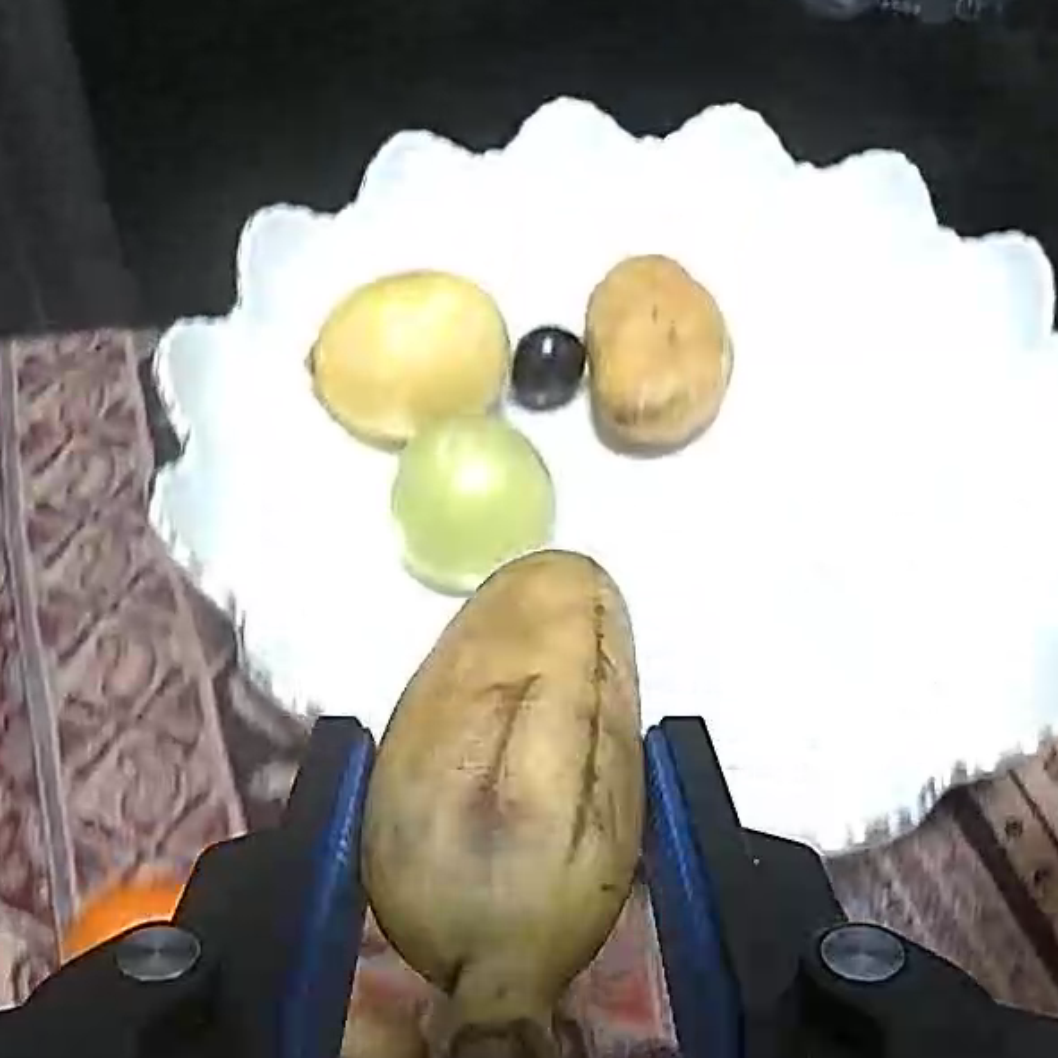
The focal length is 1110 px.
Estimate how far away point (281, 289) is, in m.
0.347
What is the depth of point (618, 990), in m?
0.248
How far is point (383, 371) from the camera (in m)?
0.330
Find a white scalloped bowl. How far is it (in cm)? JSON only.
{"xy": [881, 564], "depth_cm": 32.5}
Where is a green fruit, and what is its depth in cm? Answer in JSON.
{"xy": [475, 500], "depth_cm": 30.1}
